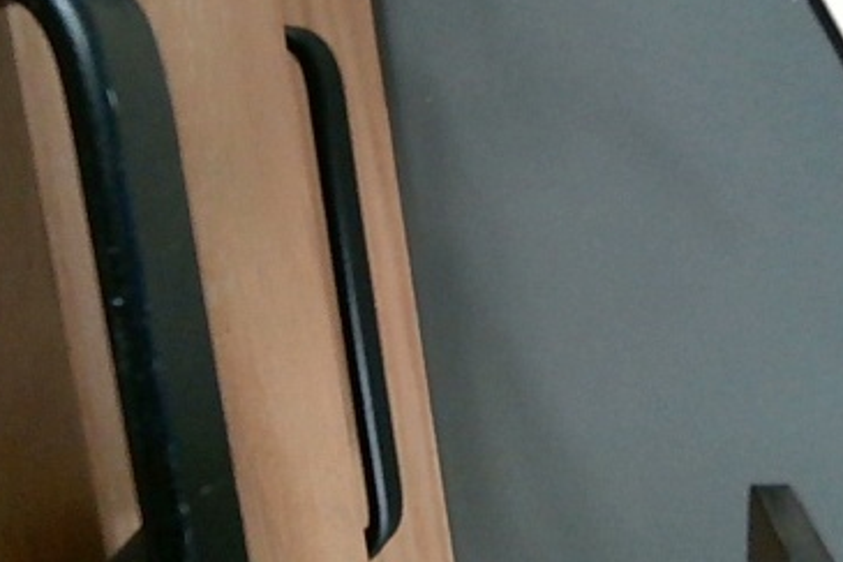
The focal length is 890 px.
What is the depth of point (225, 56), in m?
0.202
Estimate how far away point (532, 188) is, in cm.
38.6
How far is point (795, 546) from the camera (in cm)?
11.7
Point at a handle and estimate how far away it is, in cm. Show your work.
Position in the image: (319, 65)
Edges: (310, 33), (391, 537)
Size in the image = √((391 - 310)² + (537 - 33)²) = 510 px
Actual size ≈ 15.4 cm
Depth = focal length × actual size / size in the image = 890 × 15.4 / 510 = 26.9 cm
